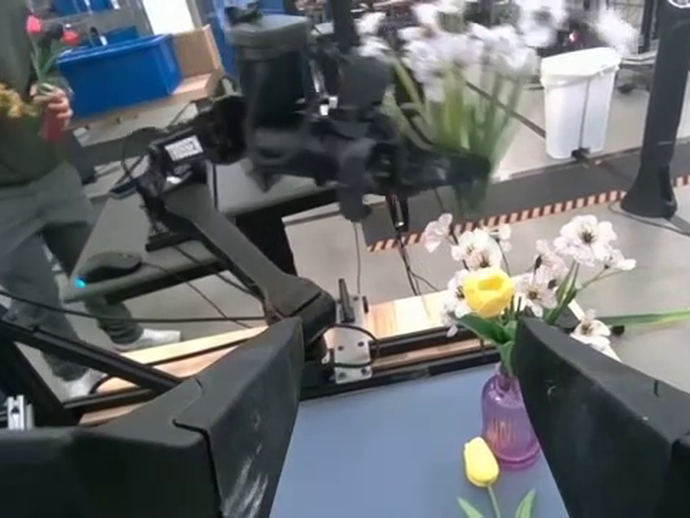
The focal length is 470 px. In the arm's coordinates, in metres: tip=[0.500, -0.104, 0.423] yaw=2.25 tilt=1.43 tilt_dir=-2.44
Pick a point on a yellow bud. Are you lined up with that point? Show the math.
Yellow bud: pixel (488, 292)
Going straight down, the gripper lands: below the image
Gap right in the image ≈ 0.050 m
Gap up in the image ≈ 0.172 m
Image right, in the arm's axes = (cos(yaw), sin(yaw)) = (cos(2.25), sin(2.25)) = (-0.628, 0.778)
Image up, in the arm's axes = (-sin(yaw), cos(yaw)) = (-0.778, -0.628)
Move = gap right × image right + gap up × image up = 0.050 × (-0.628, 0.778) + 0.172 × (-0.778, -0.628) = (-0.165, -0.069) m
Target = tip + move = (0.500, -0.104) + (-0.165, -0.069) = (0.335, -0.173) m
Distance to move = √((-0.165)² + (-0.069)²) = 0.179 m
Lined up (within 0.02 m)? 0.179 ≥ 0.02, so no
